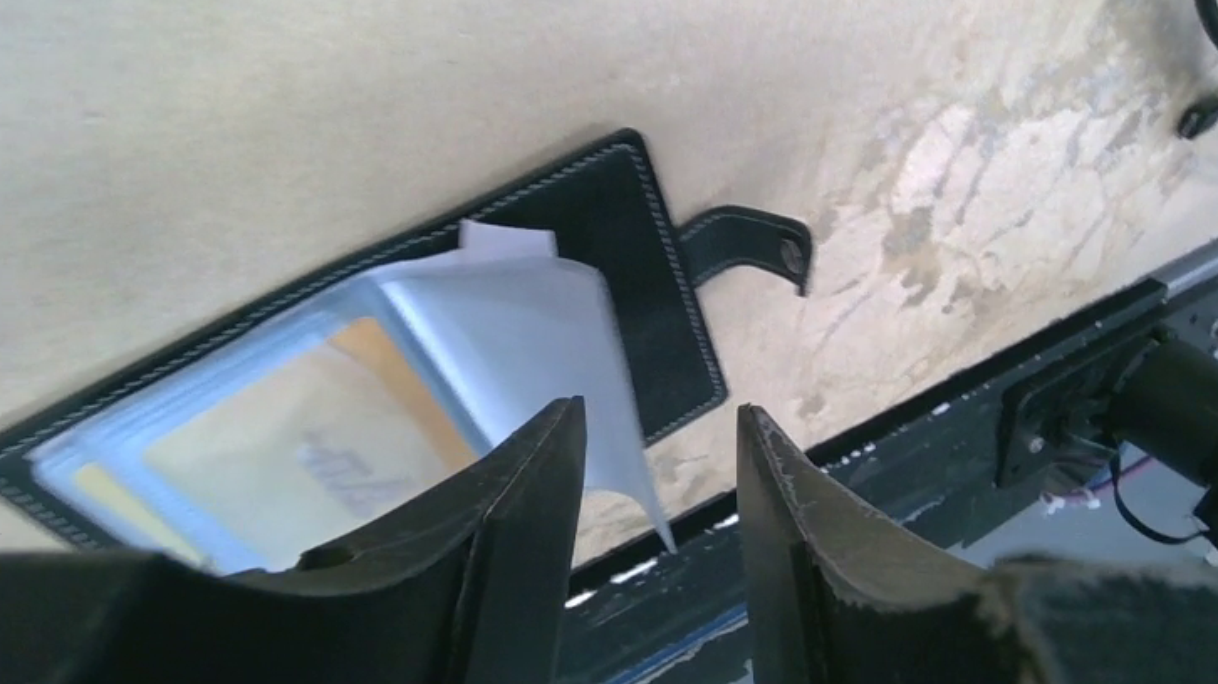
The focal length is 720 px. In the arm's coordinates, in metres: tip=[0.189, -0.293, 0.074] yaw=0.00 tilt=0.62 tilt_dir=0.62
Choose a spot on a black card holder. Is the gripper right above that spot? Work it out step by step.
Black card holder: at (589, 200)
Where the gripper would land: (565, 308)
Offset right in the image ≈ 0.011 m
Offset up in the image ≈ 0.026 m
Image right, in the arm's axes = (cos(yaw), sin(yaw)) = (cos(0.00), sin(0.00)) = (1.000, 0.000)
Image up, in the arm's axes = (-sin(yaw), cos(yaw)) = (0.000, 1.000)
Move = offset right * image right + offset up * image up = 0.011 * (1.000, 0.000) + 0.026 * (0.000, 1.000) = (0.011, 0.026) m
Goal = tip + move = (0.189, -0.293) + (0.011, 0.026) = (0.200, -0.267) m
Length of the move = sqrt(0.011^2 + 0.026^2) = 0.028 m
Lined up (within 0.02 m)? 0.028 >= 0.02, so no
